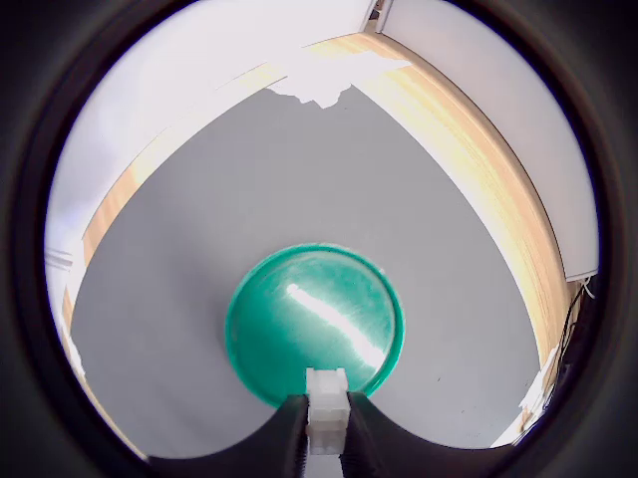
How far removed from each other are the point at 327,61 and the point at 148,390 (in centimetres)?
26.7

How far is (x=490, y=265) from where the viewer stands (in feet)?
0.478

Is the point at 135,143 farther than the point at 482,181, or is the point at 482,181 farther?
the point at 482,181

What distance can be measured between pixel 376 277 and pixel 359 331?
0.027 metres

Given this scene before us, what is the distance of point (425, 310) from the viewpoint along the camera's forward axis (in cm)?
13.7

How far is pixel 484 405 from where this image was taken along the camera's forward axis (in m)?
0.128

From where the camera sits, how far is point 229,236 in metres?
0.135

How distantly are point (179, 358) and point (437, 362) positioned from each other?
143mm

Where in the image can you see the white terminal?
(327, 410)

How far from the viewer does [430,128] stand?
15.8cm

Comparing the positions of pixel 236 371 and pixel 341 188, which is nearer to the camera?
pixel 236 371

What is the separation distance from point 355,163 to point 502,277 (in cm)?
12.1

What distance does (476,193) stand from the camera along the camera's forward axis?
153 mm

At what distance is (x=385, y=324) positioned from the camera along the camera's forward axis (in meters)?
0.130

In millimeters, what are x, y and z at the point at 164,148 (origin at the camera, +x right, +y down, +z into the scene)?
(-102, -64, 141)

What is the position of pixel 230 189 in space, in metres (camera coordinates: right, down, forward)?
(-0.048, -0.030, 0.140)

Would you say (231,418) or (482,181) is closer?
(231,418)

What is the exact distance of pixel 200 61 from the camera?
0.365 ft
